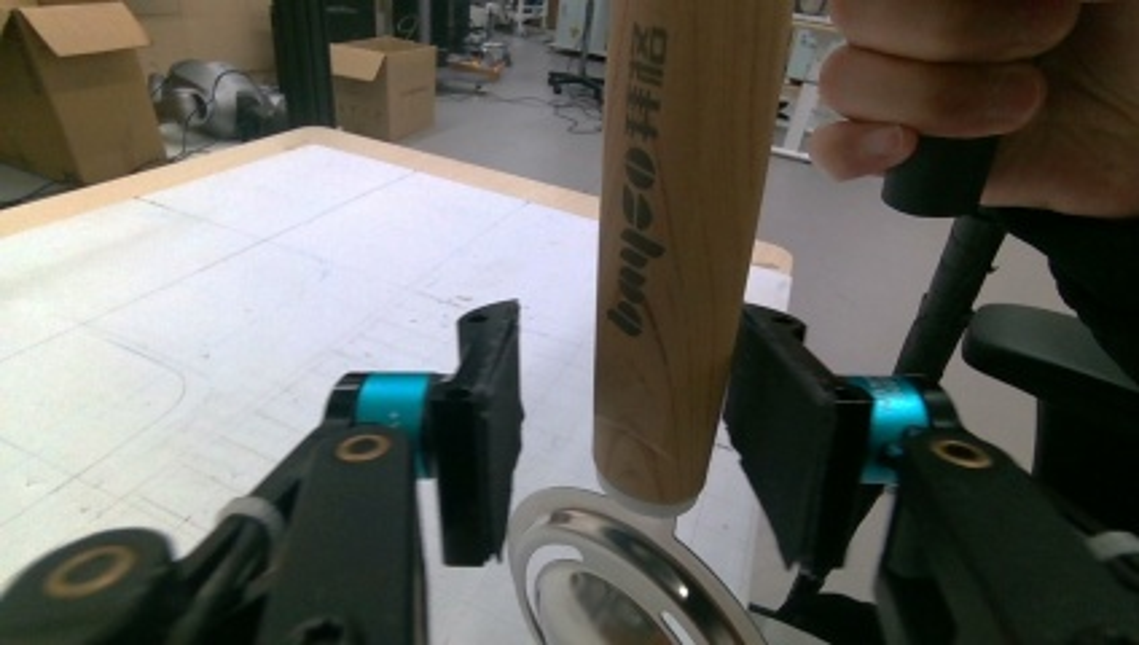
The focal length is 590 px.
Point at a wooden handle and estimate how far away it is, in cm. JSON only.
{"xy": [697, 52], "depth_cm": 6.9}
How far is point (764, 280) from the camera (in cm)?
48.6
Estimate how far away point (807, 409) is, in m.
0.077
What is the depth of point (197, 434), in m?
0.270
